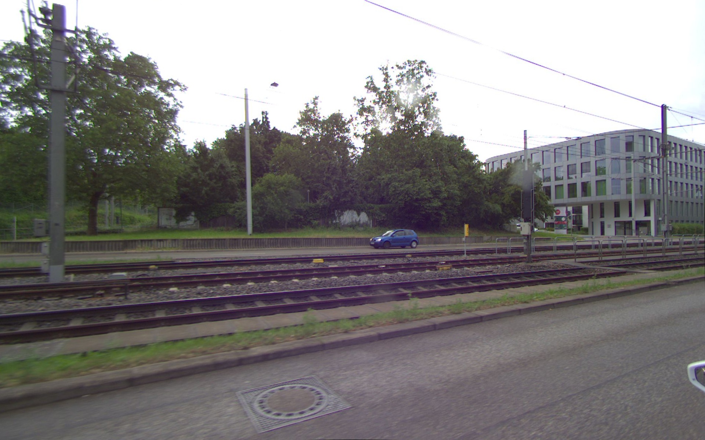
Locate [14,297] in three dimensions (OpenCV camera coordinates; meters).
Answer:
(-7.33, 1.55, 7.77)

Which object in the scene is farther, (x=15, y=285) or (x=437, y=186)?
(x=437, y=186)

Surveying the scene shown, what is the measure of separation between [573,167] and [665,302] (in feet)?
236

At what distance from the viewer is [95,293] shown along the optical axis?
29.1ft

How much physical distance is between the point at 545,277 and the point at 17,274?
16279 mm

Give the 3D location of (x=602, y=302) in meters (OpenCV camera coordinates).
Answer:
(4.81, 1.50, 7.03)

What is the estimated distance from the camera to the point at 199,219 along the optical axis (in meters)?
32.9

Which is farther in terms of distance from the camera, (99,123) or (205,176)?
(205,176)

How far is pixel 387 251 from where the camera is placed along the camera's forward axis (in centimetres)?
1999

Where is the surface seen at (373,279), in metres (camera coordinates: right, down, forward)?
(0.49, 1.49, 9.79)

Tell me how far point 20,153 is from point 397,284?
89.5 ft

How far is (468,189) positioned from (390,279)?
94.5 feet

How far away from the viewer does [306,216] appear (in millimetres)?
33587

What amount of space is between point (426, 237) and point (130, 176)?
78.1 feet

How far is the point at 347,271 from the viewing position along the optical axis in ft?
38.9

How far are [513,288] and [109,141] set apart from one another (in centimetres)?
2909

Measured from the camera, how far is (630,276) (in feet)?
31.3

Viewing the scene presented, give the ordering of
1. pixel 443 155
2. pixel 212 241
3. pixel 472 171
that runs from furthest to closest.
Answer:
pixel 443 155, pixel 472 171, pixel 212 241

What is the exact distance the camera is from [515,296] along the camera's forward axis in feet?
22.8

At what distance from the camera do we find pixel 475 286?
31.2 feet

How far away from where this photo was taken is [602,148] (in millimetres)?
64548

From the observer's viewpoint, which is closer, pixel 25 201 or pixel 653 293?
pixel 653 293

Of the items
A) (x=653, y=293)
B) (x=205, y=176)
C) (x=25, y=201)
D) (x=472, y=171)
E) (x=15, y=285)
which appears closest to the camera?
(x=653, y=293)
